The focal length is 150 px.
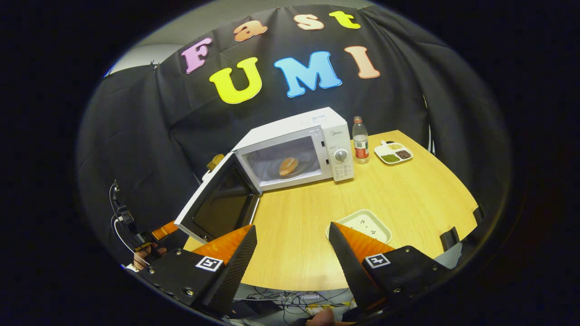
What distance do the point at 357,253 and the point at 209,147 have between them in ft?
3.34

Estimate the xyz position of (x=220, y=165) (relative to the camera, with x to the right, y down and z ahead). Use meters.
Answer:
(-0.223, -0.003, 0.420)

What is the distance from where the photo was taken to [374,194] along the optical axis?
16.53 inches

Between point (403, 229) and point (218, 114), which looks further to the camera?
point (218, 114)

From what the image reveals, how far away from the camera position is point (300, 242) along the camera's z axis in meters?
0.36

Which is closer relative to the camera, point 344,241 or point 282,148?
point 344,241

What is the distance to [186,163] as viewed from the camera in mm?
830

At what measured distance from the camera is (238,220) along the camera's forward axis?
1.352 ft

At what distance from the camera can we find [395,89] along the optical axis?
59.7 centimetres

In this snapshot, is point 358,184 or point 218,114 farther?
point 218,114

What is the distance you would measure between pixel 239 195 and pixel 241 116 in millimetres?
567

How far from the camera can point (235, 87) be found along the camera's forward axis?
684mm

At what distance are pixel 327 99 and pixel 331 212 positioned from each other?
659mm

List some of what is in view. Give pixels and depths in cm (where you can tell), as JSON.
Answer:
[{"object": "food", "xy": [287, 165], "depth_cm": 63.3}, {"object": "microwave", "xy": [299, 145]}, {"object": "white tray", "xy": [360, 223], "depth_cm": 34.9}]

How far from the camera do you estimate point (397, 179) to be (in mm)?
424

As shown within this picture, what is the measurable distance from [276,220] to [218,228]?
0.685 ft

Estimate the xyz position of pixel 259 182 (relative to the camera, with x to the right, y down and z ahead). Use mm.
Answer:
(-132, 77, 606)

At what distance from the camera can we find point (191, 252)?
6.4 centimetres
